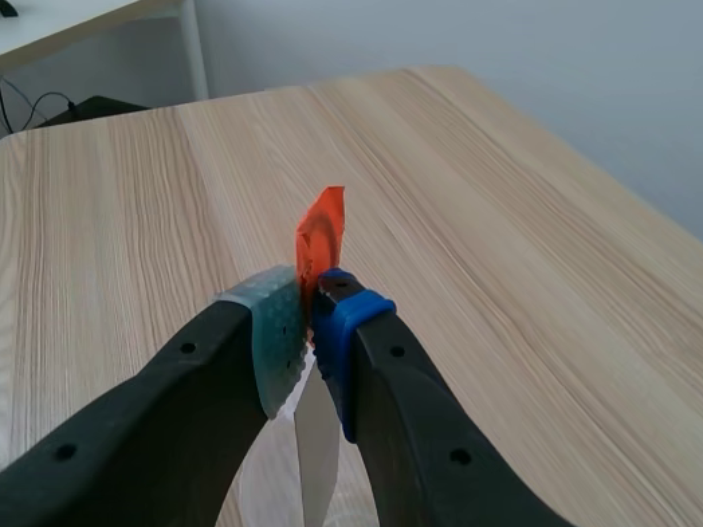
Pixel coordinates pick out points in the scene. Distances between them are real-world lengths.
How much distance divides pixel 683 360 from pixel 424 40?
0.776 metres

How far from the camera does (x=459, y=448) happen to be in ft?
0.217

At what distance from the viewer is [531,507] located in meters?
0.057

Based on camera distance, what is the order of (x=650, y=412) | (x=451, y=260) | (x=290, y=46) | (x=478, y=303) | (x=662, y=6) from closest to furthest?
1. (x=650, y=412)
2. (x=478, y=303)
3. (x=451, y=260)
4. (x=662, y=6)
5. (x=290, y=46)

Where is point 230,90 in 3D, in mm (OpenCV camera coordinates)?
(-289, -412, 1262)

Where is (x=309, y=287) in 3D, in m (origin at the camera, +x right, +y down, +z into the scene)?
(-0.010, 0.006, 0.123)

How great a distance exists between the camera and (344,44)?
105.5cm

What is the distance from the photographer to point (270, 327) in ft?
0.362

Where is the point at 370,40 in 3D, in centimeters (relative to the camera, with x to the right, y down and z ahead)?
(3.8, -43.1, 102.2)

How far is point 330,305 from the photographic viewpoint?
0.358 feet

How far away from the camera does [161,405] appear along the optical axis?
74 mm

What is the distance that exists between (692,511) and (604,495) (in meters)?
0.049

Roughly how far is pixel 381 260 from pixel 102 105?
1.081 m

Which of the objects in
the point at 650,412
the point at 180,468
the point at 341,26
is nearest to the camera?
the point at 180,468

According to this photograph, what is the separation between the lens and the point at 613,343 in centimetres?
38.5

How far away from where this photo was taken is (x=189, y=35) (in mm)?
1146

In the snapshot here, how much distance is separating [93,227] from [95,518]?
0.479 metres

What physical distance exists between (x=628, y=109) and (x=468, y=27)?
0.305 m

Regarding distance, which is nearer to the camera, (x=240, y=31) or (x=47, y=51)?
(x=47, y=51)

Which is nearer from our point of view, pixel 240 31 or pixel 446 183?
pixel 446 183

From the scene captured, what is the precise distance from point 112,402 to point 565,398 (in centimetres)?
33.7

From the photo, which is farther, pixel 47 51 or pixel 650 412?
pixel 47 51

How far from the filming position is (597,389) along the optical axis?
0.355 meters
